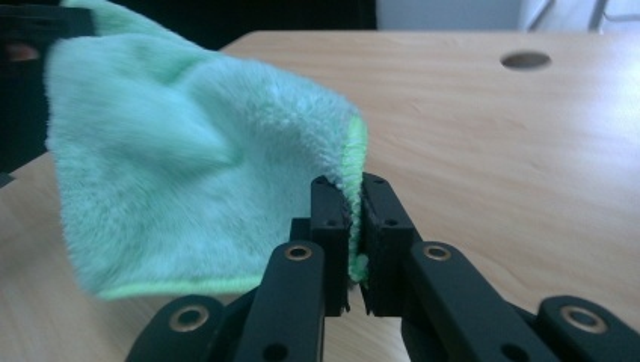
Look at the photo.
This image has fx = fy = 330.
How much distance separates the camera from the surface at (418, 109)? The camera sees the surface at (418, 109) at a depth of 0.351 m.
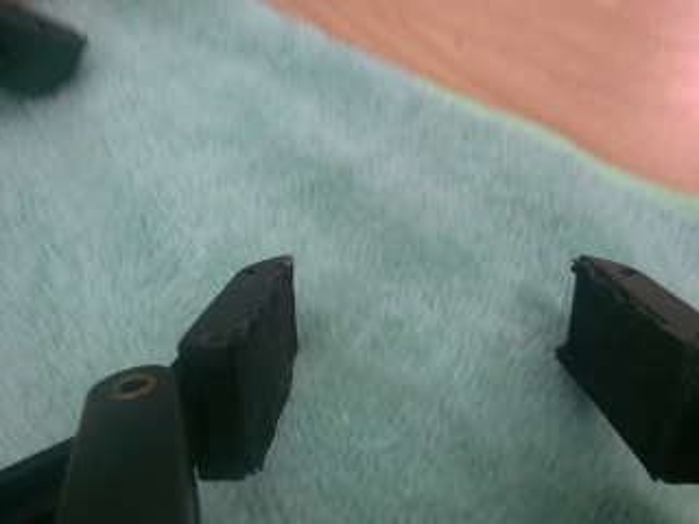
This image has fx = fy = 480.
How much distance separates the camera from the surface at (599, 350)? The camera sees the surface at (599, 350) at a depth of 0.079 m.
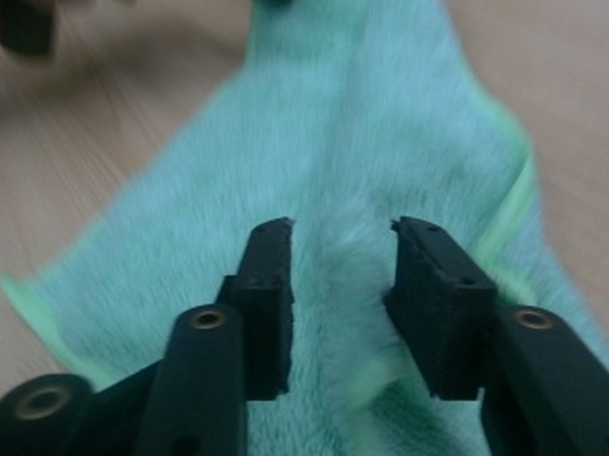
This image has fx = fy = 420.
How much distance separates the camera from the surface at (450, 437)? The camera sees the surface at (450, 437) at a depth of 0.089 m.
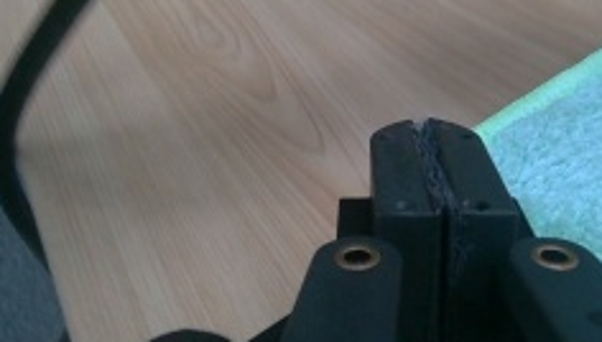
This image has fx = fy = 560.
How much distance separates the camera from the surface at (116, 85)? The camera sees the surface at (116, 85) at a depth of 0.266 m.
